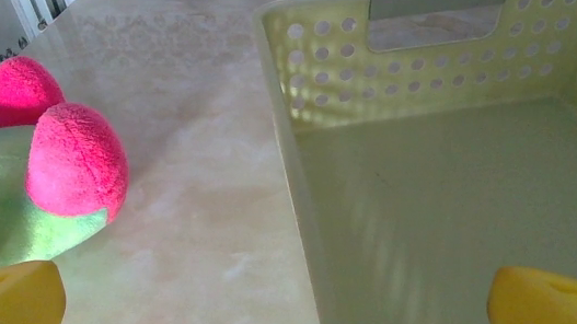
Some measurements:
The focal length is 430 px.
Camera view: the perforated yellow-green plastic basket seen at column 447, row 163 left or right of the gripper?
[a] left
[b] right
b
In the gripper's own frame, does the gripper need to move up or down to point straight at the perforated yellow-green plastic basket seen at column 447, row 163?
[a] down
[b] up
a
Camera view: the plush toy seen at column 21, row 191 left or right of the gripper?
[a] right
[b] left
b
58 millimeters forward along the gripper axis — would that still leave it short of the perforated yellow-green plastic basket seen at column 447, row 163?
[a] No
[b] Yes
b
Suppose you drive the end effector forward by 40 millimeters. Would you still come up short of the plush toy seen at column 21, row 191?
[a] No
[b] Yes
b
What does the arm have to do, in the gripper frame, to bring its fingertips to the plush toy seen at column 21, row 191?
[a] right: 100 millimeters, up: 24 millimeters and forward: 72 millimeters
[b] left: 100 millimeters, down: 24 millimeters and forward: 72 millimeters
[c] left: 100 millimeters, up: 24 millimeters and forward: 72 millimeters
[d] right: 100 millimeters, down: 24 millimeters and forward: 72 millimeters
b
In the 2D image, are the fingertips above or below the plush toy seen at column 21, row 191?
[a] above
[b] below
b
